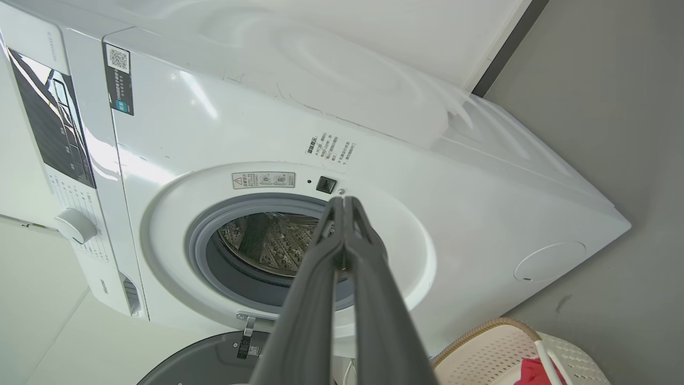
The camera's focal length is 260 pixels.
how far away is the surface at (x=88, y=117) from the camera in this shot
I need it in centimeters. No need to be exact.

27 centimeters

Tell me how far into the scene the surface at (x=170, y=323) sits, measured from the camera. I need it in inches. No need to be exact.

23 inches

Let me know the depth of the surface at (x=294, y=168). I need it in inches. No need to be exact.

13 inches

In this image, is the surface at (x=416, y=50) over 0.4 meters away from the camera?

yes

